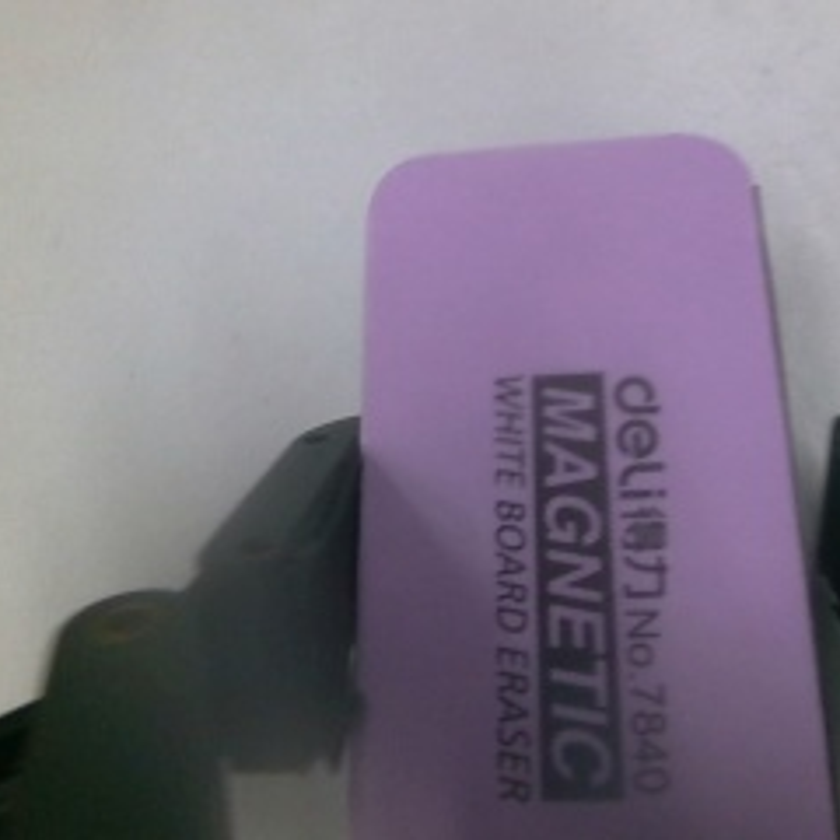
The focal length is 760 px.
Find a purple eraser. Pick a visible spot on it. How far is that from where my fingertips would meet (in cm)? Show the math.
Where the fingertips would meet: at (594, 463), depth: about 11.2 cm
Purple eraser: at (589, 677), depth: about 7.0 cm
Forward = object depth - fingertip depth = 7.0 - 11.2 = -4.2 cm
Right of the fingertips: about -0.4 cm
Down from the fingertips: about 1.7 cm
Straight-line distance = sqrt(forward^2 + right^2 + down^2) = sqrt((-4.2)^2 + (-0.4)^2 + 1.7^2) = 4.5 cm
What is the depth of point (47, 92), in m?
0.150
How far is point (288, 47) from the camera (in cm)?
14.6
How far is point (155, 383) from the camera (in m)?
0.128
